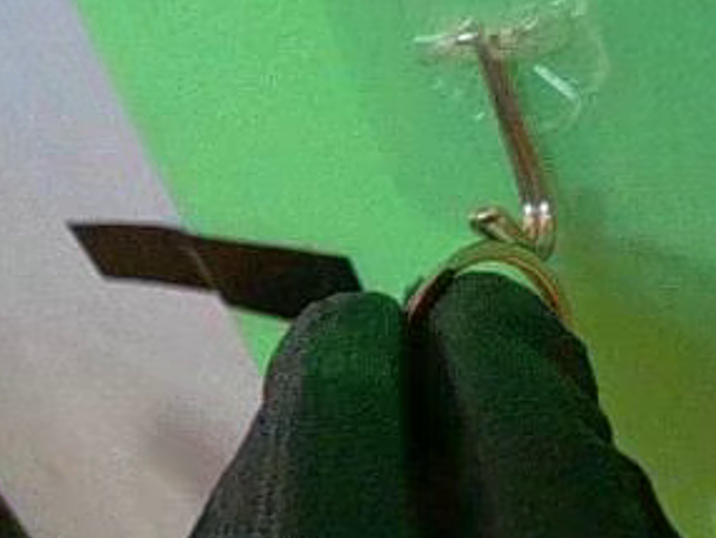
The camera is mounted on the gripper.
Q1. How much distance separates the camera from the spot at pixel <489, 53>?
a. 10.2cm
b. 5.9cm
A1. a

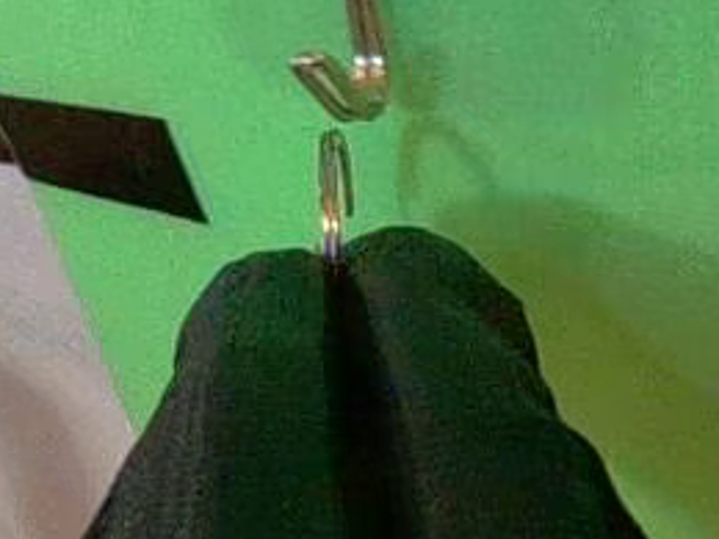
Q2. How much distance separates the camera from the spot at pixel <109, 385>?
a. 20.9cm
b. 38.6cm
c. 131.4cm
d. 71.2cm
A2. a

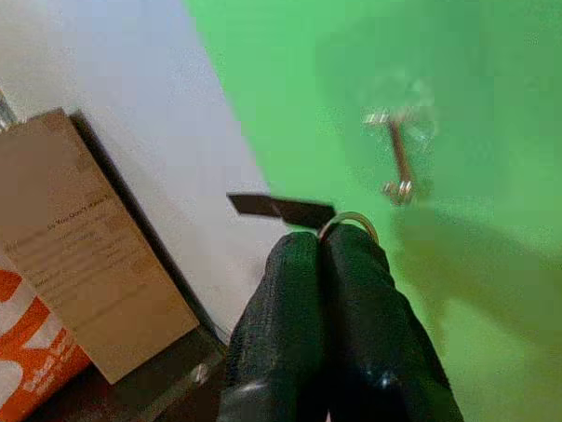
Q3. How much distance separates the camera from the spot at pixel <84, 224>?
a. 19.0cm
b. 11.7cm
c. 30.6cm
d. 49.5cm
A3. d

